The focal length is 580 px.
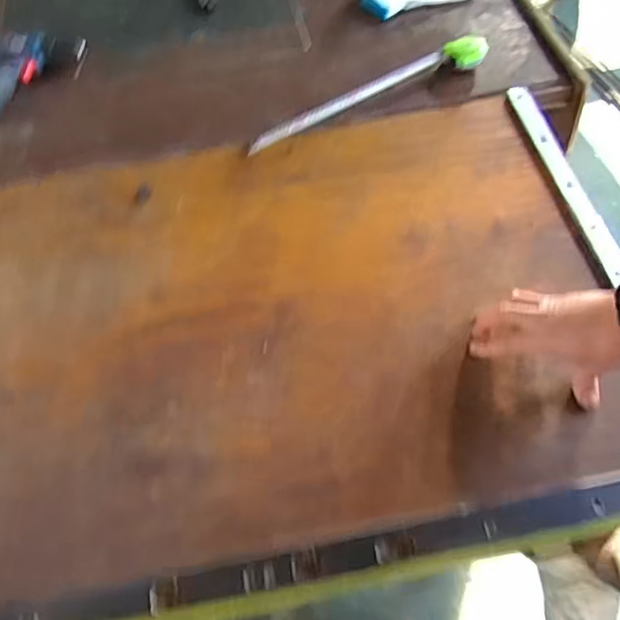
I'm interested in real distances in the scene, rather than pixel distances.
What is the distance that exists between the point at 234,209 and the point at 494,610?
3.352 ft

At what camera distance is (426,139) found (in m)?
0.90

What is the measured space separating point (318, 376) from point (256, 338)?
0.307 ft

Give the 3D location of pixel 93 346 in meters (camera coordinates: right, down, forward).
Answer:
(-0.283, 0.048, 0.749)

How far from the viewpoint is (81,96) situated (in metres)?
0.99

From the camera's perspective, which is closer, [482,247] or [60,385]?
[60,385]

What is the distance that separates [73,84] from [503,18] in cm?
78.6

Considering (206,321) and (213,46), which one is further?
(213,46)

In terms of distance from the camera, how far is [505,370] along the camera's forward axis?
0.72m

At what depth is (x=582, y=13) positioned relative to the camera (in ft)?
7.05

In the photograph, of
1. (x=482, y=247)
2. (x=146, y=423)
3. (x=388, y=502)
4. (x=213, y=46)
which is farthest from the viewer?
(x=213, y=46)

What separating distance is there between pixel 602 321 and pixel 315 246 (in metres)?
0.37

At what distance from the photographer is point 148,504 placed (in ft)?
2.17

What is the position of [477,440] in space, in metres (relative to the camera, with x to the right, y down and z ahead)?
(0.194, 0.150, 0.689)

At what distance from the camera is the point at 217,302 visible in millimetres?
776

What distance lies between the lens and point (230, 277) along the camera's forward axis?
794 mm

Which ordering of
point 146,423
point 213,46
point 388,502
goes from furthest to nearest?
point 213,46, point 146,423, point 388,502

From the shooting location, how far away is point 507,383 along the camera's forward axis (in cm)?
71.8

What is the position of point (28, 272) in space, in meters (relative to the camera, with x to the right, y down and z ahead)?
(-0.386, -0.052, 0.777)

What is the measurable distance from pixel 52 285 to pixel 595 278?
0.72m

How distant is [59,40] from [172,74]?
0.23 meters

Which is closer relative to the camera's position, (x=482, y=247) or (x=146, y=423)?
(x=146, y=423)

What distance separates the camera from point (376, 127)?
2.954 ft
